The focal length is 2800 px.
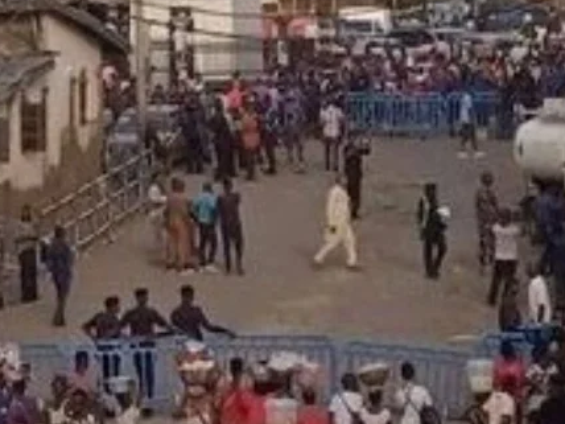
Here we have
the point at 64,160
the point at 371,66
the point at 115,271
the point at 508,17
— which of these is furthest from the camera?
the point at 508,17

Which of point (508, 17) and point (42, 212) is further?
point (508, 17)

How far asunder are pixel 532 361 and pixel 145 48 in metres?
22.5

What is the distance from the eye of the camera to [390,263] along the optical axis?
37.6 metres

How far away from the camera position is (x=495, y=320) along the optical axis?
33.1m

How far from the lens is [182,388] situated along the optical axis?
26578 millimetres

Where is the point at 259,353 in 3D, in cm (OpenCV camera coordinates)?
(-23, 138, 2726)

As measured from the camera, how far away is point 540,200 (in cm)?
3691

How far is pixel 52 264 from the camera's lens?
3312 centimetres

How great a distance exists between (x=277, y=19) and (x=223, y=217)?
36536 millimetres

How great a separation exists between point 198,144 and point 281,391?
2196cm

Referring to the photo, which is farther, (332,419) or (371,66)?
(371,66)

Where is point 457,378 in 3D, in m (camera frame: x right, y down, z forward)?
(1.73, 1.65, 27.79)

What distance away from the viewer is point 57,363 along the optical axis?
2759 cm

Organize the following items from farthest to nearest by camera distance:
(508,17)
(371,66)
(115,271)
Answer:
(508,17) → (371,66) → (115,271)

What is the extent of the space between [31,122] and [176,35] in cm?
2008

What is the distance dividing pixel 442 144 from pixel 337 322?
782 inches

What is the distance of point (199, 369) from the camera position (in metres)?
24.2

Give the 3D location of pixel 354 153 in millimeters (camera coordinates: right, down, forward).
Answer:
(1044, -844, 40732)

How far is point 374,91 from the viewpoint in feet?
182

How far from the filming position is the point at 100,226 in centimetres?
4026

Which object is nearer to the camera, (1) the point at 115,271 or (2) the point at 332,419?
(2) the point at 332,419

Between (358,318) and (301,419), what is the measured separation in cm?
1179
